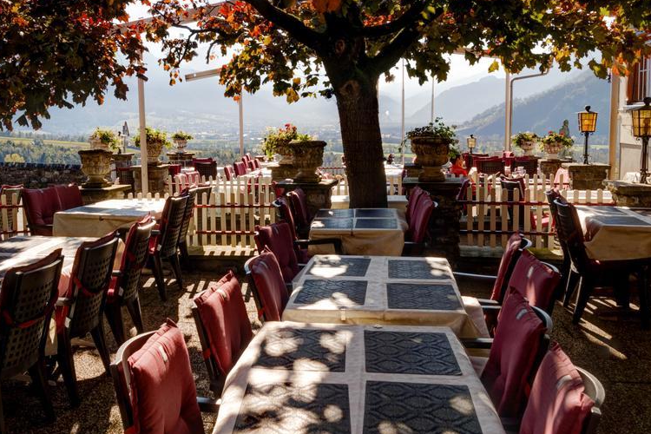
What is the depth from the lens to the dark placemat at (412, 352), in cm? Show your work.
Edges: (364, 351), (455, 354)
Physical size across the line of sight ≈ 36.7 cm
Size in the image = √((455 - 364)² + (354 - 351)²) = 91 px
Focal length ≈ 620 px
Distance = focal length · physical size / size in the image = 620 · 36.7 / 91 = 250.0 cm
